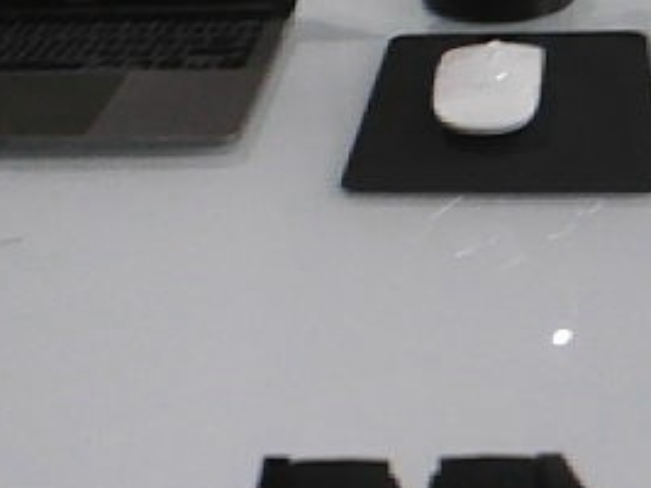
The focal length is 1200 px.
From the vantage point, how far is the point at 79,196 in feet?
2.040

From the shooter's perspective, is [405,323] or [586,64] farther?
[586,64]

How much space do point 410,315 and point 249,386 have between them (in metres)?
0.076

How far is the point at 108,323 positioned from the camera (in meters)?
0.523

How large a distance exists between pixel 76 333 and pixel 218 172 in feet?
0.478

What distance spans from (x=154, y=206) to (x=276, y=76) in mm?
159

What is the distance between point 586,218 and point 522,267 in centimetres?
5.1

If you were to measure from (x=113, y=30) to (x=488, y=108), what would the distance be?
289mm

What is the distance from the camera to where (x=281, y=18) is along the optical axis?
0.790 meters

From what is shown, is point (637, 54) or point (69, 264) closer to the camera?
point (69, 264)

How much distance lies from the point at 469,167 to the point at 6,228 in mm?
232

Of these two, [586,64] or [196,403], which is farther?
[586,64]

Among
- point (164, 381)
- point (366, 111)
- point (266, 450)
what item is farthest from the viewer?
point (366, 111)

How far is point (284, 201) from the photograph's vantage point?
598mm

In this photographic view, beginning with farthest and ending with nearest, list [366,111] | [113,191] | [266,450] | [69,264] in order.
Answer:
1. [366,111]
2. [113,191]
3. [69,264]
4. [266,450]

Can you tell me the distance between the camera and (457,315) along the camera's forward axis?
1.645 feet

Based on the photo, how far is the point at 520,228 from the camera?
0.557 meters

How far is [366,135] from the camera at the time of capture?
2.133ft

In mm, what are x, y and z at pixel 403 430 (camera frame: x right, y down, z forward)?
(29, 69, 443)

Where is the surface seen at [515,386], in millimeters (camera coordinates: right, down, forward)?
(73, 55, 458)

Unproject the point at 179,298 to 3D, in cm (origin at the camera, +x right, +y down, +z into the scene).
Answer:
(-6.4, 2.4, 53.2)

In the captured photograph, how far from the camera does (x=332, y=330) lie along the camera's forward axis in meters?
0.502

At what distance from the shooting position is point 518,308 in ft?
1.647
